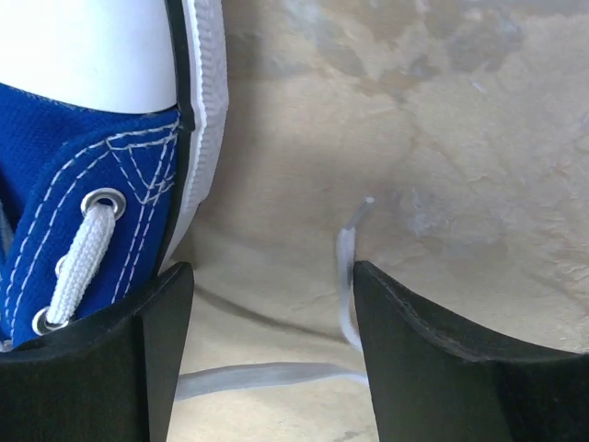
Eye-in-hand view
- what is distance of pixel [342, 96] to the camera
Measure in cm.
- 12.3 cm.
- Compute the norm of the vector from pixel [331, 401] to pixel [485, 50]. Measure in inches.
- 6.4 in.
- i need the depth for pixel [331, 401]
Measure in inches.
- 7.6 in.
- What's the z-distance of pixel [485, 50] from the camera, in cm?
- 11.7 cm.
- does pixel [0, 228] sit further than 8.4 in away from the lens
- No.
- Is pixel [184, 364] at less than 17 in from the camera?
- Yes.
